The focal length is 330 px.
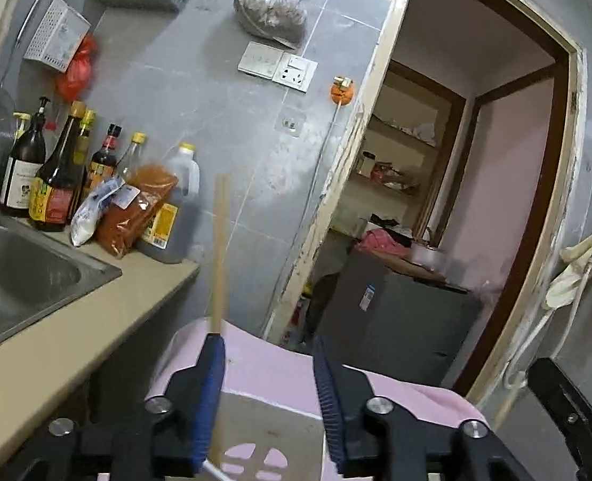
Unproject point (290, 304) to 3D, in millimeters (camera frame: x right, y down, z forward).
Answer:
(-11, 153, 777)

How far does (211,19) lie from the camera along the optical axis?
2.174 ft

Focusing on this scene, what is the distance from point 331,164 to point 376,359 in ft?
2.625

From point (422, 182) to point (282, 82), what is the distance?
1629 mm

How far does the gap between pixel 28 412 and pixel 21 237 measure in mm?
430

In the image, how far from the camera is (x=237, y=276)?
75.3cm

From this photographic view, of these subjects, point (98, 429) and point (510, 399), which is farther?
point (510, 399)

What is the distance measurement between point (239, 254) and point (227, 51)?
0.492 meters

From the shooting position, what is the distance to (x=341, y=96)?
27.42 inches

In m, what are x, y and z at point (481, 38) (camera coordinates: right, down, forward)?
(1.082, -1.156, 1.377)

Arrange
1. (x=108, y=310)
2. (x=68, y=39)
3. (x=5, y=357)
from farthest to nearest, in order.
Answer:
(x=68, y=39) > (x=108, y=310) > (x=5, y=357)

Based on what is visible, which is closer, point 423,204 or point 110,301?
point 110,301

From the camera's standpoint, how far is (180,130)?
2.290ft

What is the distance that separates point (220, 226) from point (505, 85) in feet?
5.924

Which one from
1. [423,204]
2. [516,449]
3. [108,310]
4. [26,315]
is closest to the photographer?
[26,315]

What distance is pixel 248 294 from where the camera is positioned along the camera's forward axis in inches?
29.97

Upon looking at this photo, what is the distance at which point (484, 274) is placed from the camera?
1.313m

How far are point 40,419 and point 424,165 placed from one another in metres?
2.292

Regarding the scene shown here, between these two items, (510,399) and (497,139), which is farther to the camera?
(497,139)

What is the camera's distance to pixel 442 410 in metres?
0.407

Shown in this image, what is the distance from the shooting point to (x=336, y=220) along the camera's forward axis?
199.5 centimetres

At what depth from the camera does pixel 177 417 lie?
0.228 feet

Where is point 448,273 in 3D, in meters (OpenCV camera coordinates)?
(0.833, 0.166, 1.639)
